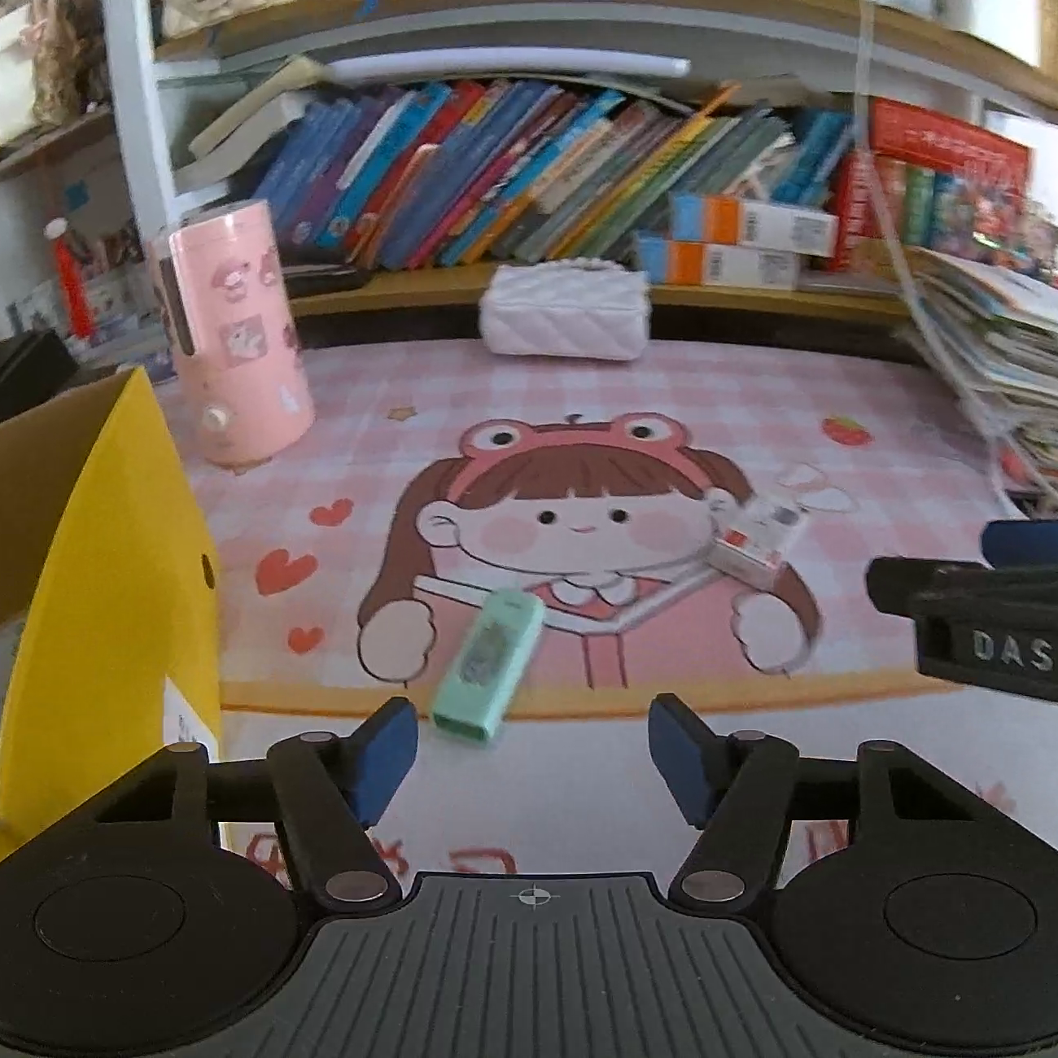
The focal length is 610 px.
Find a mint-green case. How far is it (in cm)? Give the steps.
Position in the image: (488, 666)
Edges: (459, 649), (521, 677)
Size in pixels = sqrt((521 - 459)^2 + (677 - 649)^2) = 68 px
True size: about 2.5 cm
Depth = focal length * true size / size in pixels = 610 * 2.5 / 68 = 22.4 cm
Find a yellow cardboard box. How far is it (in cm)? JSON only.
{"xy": [120, 619], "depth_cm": 15.2}
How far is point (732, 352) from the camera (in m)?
0.462
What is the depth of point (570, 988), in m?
0.046
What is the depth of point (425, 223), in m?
0.500
